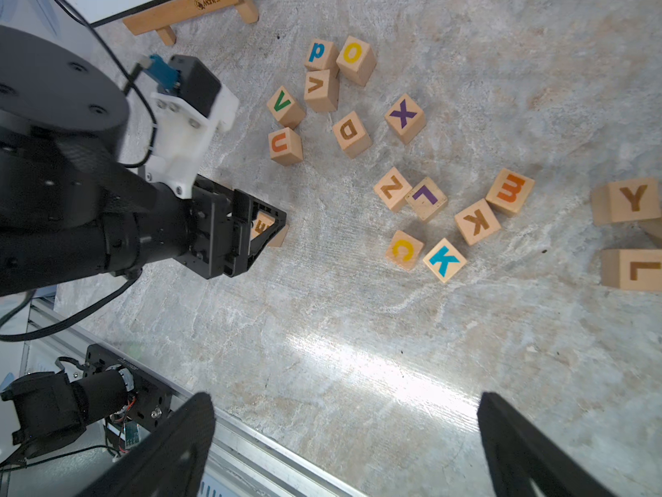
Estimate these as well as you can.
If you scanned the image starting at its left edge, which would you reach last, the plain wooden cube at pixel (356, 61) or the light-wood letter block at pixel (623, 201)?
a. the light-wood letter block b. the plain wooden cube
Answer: a.
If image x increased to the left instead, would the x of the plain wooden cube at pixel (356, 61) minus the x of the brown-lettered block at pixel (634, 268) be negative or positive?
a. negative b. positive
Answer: b.
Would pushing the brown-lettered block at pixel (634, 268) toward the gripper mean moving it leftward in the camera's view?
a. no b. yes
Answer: b.
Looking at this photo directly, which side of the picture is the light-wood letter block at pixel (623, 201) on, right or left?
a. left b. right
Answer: b.
